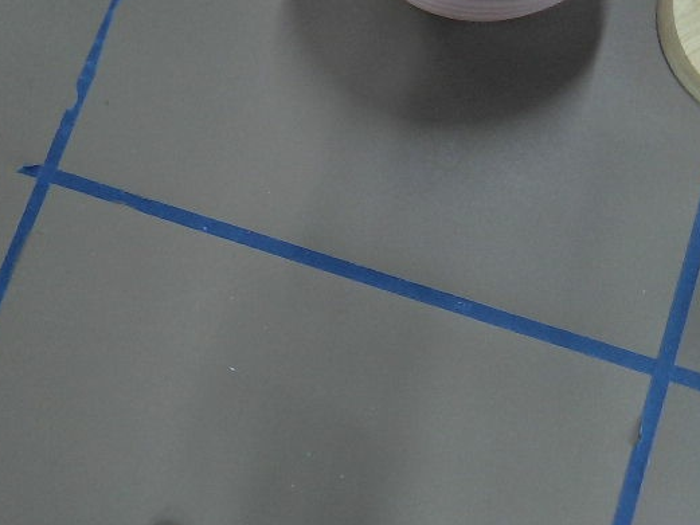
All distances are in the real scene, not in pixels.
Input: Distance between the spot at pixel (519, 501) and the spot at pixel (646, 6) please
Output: It's about 0.32 m.
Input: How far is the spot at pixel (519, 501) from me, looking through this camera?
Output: I'd say 0.36 m.
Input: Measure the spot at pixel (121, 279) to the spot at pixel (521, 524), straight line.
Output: Somewhere around 0.28 m.
